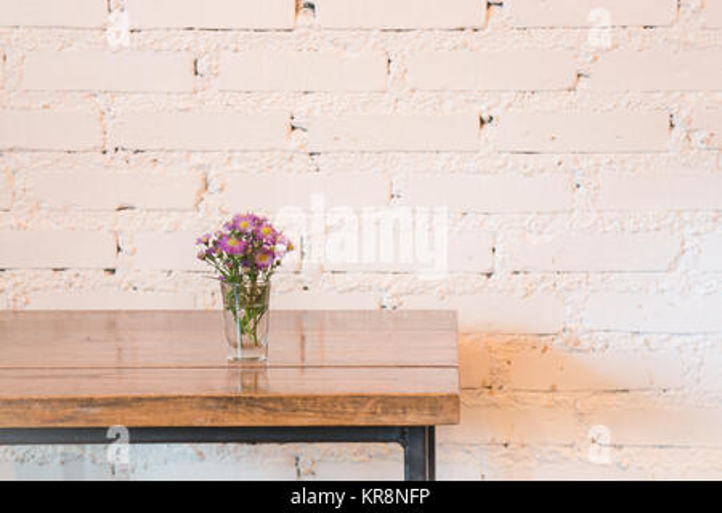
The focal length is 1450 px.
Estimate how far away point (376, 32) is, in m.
1.79
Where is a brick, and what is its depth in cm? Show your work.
Location: (592, 252)
Endpoints: (502, 252), (681, 250)
Size in the image = sqrt((681 - 502)^2 + (252 - 250)^2) = 179 px
Actual size ≈ 22.2 cm
Distance = focal length * actual size / size in the image = 1450 * 22.2 / 179 = 179.8 cm
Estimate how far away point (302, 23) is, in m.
1.79
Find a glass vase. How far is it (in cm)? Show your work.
Location: (246, 319)
Endpoints: (246, 281), (247, 361)
Size in the image = sqrt((247 - 246)^2 + (361 - 281)^2) = 80 px
Actual size ≈ 8.2 cm
Distance = focal length * actual size / size in the image = 1450 * 8.2 / 80 = 148.6 cm
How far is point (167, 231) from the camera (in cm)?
182.3
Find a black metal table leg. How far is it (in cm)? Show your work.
Location: (419, 454)
Endpoints: (419, 480), (421, 427)
Size in the image = sqrt((421 - 419)^2 + (480 - 427)^2) = 53 px
Actual size ≈ 5.0 cm
Distance = focal length * actual size / size in the image = 1450 * 5.0 / 53 = 136.8 cm
